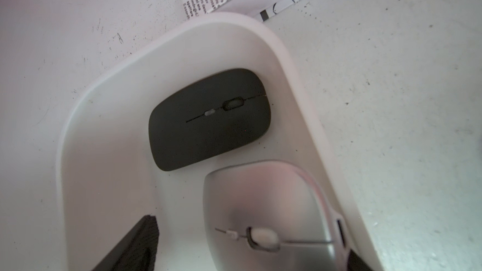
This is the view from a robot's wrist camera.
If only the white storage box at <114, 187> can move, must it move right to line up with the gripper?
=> yes
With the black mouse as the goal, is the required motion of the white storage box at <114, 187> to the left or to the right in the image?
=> right
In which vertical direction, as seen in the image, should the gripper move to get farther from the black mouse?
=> down
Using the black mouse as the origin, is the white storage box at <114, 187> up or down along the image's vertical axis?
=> down
